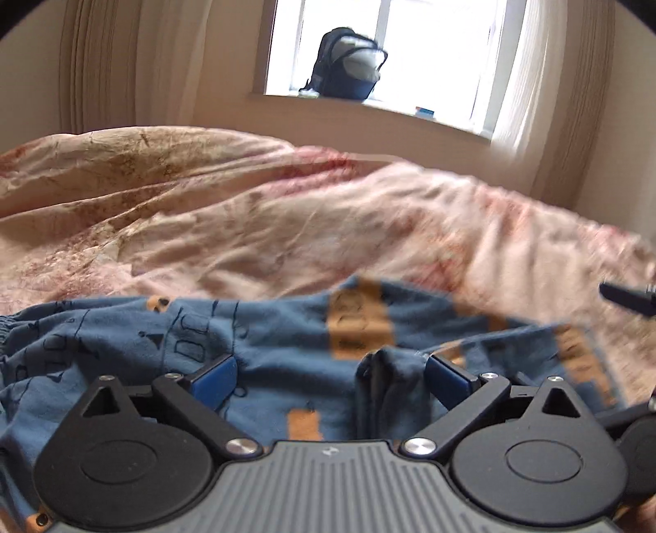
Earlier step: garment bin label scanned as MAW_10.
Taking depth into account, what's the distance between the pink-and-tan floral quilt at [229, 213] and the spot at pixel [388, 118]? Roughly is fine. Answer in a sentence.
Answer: The distance from the pink-and-tan floral quilt at [229, 213] to the spot at pixel [388, 118] is 1429 millimeters.
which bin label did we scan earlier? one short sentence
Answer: The scanned bin label was MAW_10.
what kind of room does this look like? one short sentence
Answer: It looks like a bedroom.
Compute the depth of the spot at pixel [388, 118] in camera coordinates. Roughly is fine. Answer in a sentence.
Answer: The estimated depth of the spot at pixel [388, 118] from the camera is 1385 millimeters.
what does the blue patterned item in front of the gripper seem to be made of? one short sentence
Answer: It seems to be made of soft fabric.
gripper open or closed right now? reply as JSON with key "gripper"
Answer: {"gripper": "open"}
